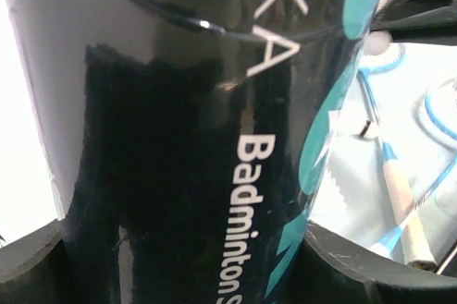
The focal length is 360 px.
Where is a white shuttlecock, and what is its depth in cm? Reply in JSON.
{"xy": [376, 42], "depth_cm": 37.6}
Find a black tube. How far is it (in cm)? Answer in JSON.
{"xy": [187, 58], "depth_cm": 5.2}
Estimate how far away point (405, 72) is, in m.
0.674
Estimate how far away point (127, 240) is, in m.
0.074
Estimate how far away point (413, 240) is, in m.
0.418
